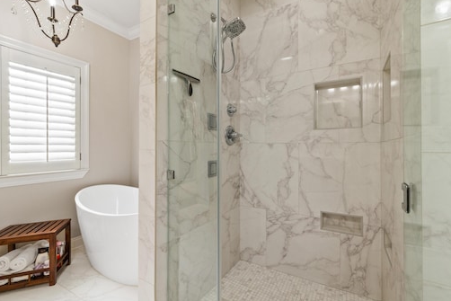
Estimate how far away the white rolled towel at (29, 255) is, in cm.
162.8
